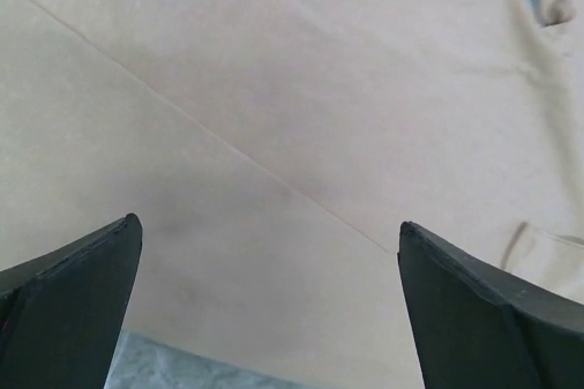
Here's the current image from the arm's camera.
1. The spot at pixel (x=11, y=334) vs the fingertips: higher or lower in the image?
lower
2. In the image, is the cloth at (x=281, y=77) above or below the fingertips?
above
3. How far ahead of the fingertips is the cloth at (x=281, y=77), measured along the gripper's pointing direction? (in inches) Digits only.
6
